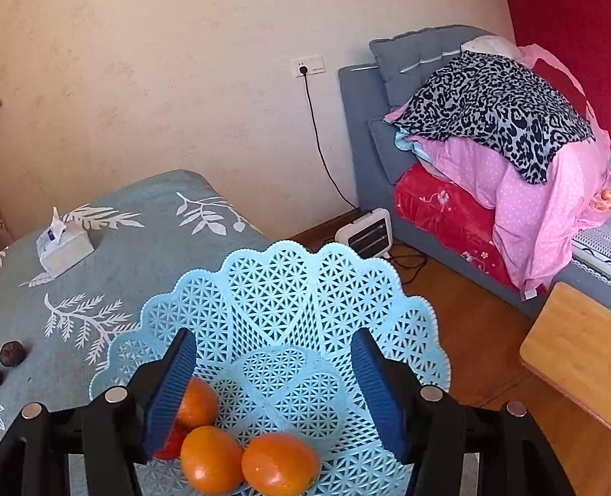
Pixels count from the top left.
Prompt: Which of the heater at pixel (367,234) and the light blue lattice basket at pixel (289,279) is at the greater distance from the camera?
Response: the heater

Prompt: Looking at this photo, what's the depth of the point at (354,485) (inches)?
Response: approx. 4.5 inches

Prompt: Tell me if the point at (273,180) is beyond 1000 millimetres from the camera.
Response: yes

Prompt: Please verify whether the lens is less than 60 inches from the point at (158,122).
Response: yes

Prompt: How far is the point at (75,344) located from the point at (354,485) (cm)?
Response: approx. 30.9 centimetres

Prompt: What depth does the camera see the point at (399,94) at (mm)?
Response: approx. 1353 millimetres

